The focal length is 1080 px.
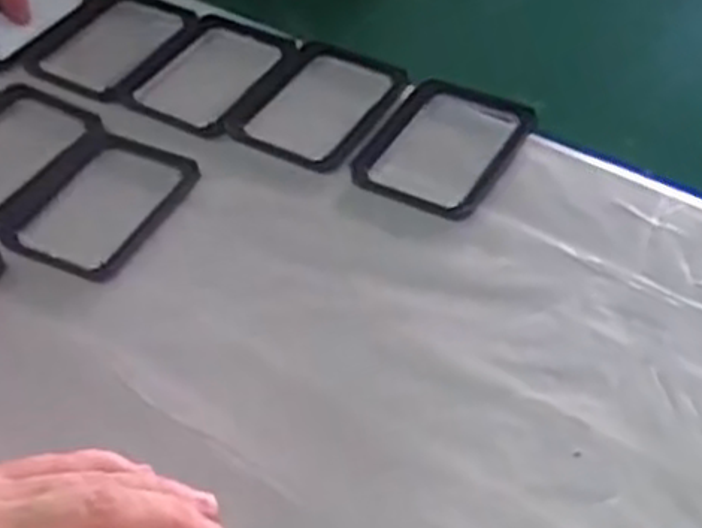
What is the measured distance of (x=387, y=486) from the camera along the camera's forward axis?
414mm

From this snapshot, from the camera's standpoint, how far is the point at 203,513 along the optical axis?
1.349 ft

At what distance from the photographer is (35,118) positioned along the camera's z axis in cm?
59.8

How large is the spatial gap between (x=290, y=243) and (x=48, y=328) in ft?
0.372

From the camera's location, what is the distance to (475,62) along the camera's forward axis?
80.0 cm

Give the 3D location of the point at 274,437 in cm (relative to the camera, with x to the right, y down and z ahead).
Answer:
(-3.0, 6.9, 43.7)

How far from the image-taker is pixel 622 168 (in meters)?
0.522

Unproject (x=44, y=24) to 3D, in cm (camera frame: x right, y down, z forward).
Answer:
(-18.0, -14.1, 66.9)

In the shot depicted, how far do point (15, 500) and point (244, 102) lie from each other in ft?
0.875

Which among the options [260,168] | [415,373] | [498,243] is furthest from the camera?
[260,168]

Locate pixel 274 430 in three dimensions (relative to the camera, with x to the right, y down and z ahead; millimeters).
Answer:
(-30, 67, 439)

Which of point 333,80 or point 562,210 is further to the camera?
point 333,80

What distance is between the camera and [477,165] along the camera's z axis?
1.741 feet

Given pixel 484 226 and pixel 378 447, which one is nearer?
pixel 378 447

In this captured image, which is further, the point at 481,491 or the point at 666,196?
the point at 666,196

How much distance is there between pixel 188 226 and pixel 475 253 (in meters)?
0.139

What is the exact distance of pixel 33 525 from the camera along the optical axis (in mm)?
374

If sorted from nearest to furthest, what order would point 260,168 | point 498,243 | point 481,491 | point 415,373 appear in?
point 481,491, point 415,373, point 498,243, point 260,168

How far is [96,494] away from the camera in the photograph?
382mm

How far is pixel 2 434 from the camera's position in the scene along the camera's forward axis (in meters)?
0.452

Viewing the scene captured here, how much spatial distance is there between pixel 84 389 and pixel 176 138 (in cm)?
15.6

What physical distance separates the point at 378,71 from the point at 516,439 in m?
0.239

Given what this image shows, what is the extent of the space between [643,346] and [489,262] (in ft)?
0.273
